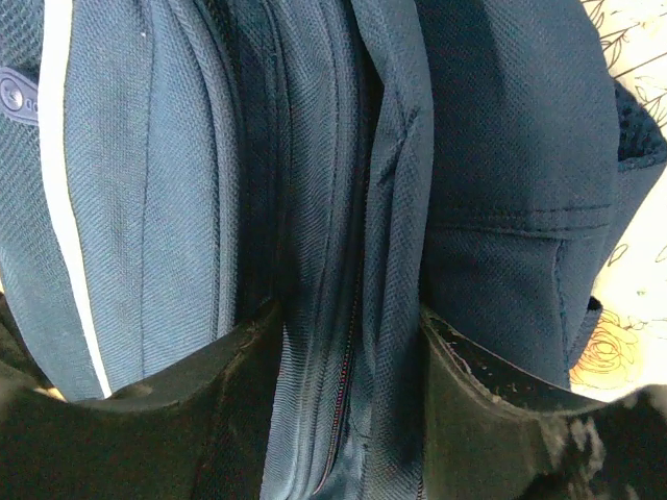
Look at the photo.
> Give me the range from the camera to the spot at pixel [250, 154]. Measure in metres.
About 0.128 m.
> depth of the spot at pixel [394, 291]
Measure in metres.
Roughly 0.115 m.
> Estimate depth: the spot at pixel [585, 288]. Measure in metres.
Estimated at 0.128 m.
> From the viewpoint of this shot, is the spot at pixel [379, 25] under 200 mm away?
yes
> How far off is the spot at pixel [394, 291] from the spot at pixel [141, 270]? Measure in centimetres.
About 8.7 cm.
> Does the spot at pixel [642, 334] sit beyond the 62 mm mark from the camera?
yes
